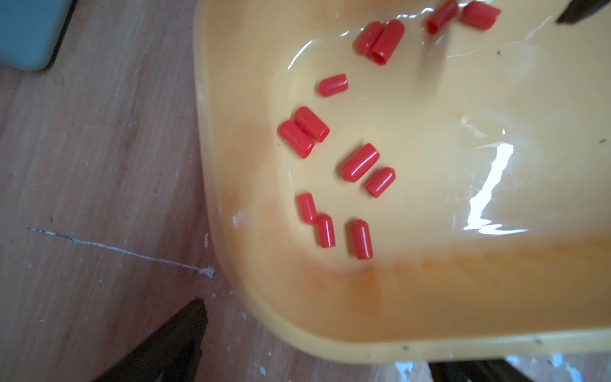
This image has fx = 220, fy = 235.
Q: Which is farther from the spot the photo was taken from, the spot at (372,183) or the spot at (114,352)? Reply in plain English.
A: When the spot at (372,183) and the spot at (114,352) are compared by camera distance, the farther is the spot at (114,352).
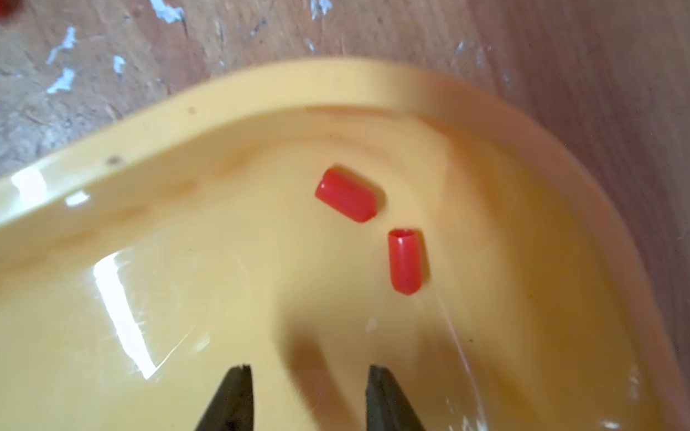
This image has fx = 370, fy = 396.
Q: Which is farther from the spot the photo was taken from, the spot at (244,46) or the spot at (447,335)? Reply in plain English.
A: When the spot at (244,46) and the spot at (447,335) are compared by camera distance, the farther is the spot at (447,335).
